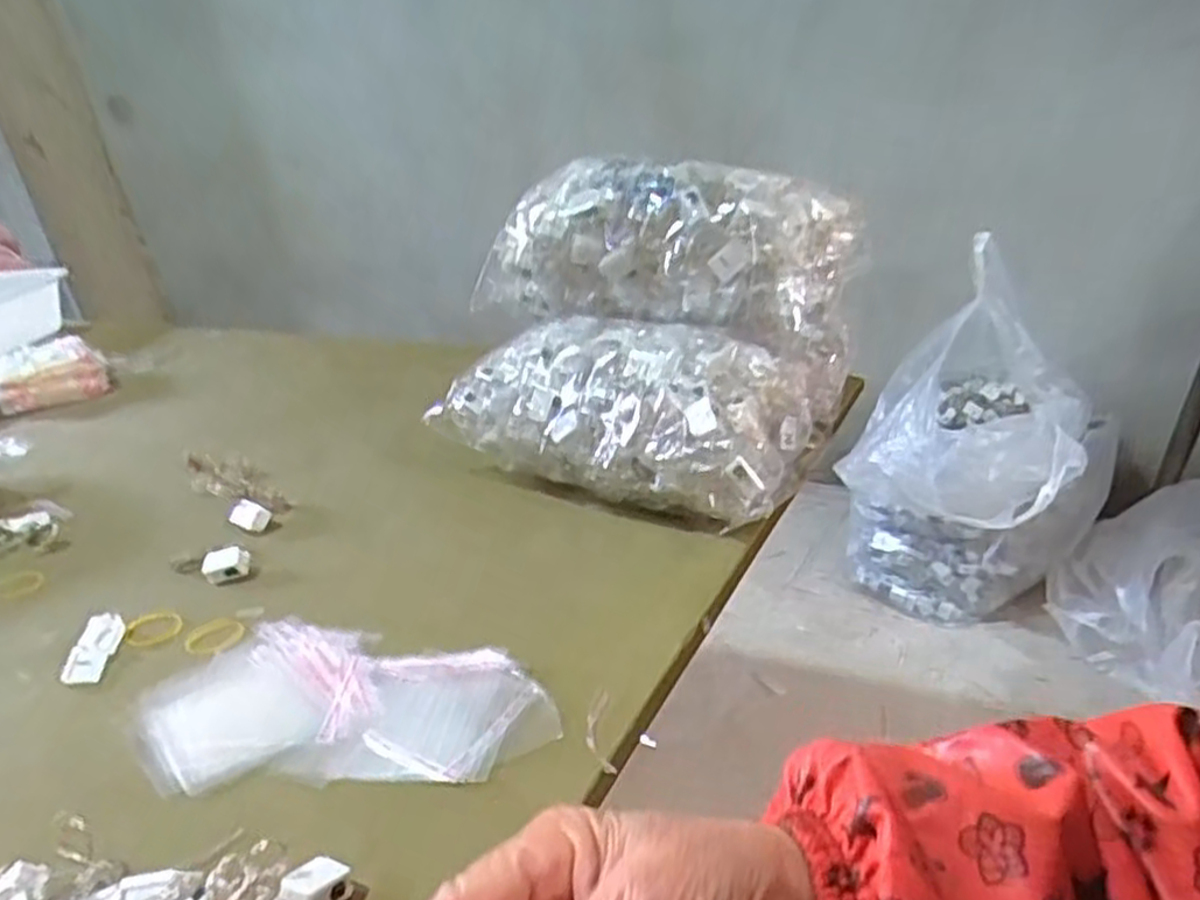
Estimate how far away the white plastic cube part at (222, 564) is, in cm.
60.5
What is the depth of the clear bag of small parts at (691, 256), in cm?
67.3
